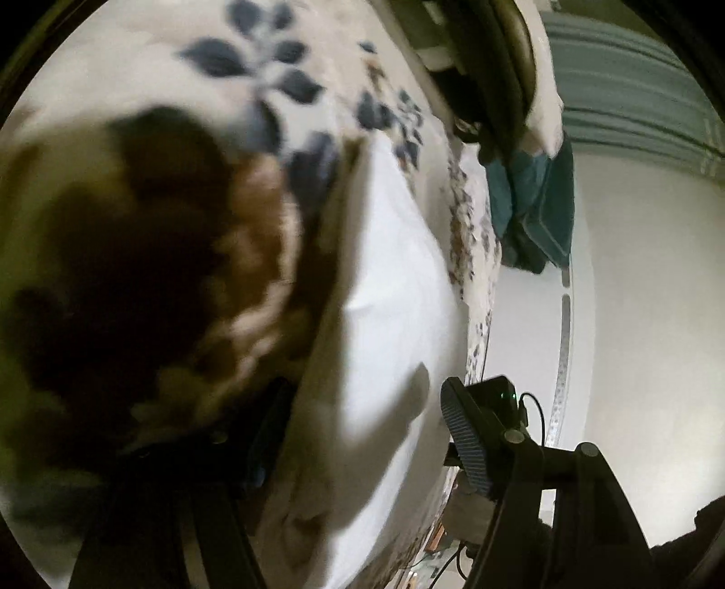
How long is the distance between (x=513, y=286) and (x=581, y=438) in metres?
0.668

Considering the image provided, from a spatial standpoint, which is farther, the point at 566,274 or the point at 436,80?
the point at 566,274

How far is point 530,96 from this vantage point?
0.189 m

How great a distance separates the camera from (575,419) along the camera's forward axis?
747 millimetres

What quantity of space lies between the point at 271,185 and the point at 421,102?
0.776 ft

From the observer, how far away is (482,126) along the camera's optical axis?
262 mm

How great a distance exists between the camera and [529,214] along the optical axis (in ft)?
2.290

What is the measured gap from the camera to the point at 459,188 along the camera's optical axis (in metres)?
0.372

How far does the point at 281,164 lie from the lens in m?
0.102

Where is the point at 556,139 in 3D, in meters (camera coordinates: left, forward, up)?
(-0.236, 0.232, 0.206)

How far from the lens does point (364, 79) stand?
0.480ft

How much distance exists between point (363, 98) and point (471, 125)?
19.8 cm

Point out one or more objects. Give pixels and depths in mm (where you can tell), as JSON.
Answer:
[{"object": "teal cloth", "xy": [535, 204], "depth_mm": 679}, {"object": "white garment", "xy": [390, 290]}, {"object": "floral bedspread", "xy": [136, 136]}]

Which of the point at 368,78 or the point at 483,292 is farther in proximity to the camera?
the point at 483,292

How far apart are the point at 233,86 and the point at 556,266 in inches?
46.27

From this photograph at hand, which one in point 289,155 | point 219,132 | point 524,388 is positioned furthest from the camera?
point 524,388

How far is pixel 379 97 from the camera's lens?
0.541ft

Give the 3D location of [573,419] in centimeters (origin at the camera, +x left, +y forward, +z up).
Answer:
(-77.8, 74.8, -41.4)
